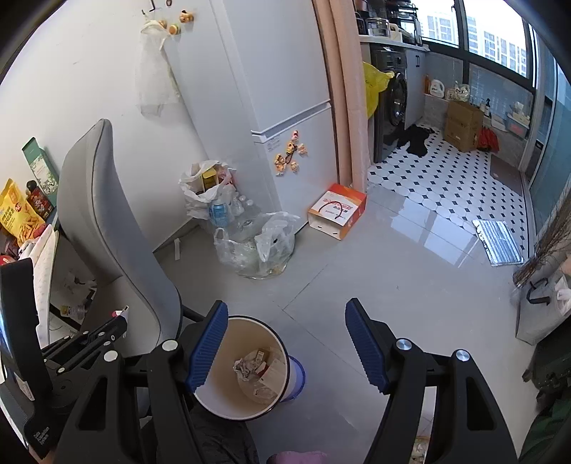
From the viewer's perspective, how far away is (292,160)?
0.851 metres

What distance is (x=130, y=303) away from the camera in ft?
1.709

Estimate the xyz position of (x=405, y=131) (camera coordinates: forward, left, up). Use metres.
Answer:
(1.583, -1.089, 1.031)

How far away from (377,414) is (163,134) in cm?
153.9

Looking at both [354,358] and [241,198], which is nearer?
[354,358]

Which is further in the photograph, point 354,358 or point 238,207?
point 238,207

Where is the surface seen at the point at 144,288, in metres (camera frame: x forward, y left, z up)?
(0.392, 0.300, -0.093)

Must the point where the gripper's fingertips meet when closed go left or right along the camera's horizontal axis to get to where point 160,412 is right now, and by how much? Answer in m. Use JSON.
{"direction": "left", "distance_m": 0.037}

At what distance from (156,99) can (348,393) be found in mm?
1471

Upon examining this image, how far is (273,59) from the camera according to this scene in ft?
1.773

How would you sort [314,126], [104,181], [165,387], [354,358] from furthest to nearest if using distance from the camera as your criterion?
[314,126]
[354,358]
[104,181]
[165,387]

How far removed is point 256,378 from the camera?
1.863 ft

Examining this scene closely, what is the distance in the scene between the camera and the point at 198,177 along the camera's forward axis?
3.247 ft

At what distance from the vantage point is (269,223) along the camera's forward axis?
84.9 cm

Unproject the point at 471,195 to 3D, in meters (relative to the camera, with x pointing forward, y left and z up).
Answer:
(1.083, -1.288, 0.346)

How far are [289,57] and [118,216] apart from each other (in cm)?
74.6

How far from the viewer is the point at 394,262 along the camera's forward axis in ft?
3.047

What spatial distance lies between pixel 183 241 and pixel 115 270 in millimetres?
706

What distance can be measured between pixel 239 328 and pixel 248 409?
8.95 inches

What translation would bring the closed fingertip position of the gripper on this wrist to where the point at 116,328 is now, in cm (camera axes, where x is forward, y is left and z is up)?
(2.6, 16.7, -4.5)

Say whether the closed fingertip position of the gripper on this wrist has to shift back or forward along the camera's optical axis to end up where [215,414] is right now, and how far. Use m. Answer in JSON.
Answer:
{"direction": "forward", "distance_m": 0.211}

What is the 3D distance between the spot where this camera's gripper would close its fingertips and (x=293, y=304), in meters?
0.804

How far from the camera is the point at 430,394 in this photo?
527 mm

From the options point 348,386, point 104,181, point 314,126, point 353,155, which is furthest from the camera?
point 353,155

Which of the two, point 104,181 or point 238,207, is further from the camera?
point 238,207

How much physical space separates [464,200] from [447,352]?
1.009m

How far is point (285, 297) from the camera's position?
3.057 ft
